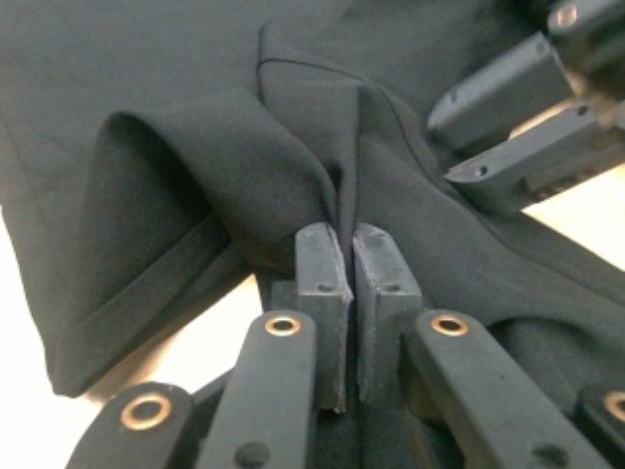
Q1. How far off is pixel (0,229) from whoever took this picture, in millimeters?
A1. 129 millimeters.

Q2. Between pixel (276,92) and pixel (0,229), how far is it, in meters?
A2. 0.101 meters.

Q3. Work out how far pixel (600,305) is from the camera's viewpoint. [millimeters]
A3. 129 millimeters.

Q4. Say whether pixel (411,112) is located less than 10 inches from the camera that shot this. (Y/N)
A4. Y.

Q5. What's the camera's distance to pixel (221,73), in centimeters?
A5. 17.7 centimeters.

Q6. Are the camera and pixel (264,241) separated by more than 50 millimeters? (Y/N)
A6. Y.

